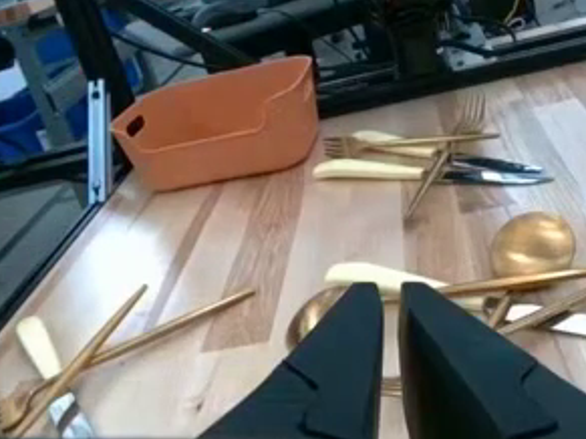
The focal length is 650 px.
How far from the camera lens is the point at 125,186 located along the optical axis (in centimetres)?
72.8

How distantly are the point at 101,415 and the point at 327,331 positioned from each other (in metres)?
0.348

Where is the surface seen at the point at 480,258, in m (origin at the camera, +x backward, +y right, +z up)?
(-0.422, 0.123, -0.025)

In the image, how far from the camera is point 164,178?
67.9cm

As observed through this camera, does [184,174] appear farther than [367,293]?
Yes

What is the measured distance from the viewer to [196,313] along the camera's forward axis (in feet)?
1.498

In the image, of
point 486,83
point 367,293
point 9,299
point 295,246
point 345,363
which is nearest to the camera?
point 345,363

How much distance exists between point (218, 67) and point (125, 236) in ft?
0.909

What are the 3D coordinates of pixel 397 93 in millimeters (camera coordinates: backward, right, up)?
(-725, 119, 142)

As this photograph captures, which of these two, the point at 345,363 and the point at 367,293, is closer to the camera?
the point at 345,363

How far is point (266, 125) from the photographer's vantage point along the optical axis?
0.625 metres

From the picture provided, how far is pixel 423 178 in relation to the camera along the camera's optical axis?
543mm

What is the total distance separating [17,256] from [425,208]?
423 mm

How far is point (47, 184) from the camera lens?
0.832 m

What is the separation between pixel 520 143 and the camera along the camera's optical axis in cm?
55.1

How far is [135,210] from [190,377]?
0.294 m

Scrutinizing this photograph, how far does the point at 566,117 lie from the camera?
22.32 inches

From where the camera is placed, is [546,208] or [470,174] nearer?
[546,208]

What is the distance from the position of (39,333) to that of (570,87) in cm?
52.3

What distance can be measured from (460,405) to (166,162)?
2.034 feet

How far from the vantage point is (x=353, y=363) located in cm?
7.5

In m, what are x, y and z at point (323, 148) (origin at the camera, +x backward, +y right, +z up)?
(-0.668, 0.032, 0.074)

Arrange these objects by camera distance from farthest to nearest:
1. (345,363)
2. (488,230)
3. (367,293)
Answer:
(488,230)
(367,293)
(345,363)
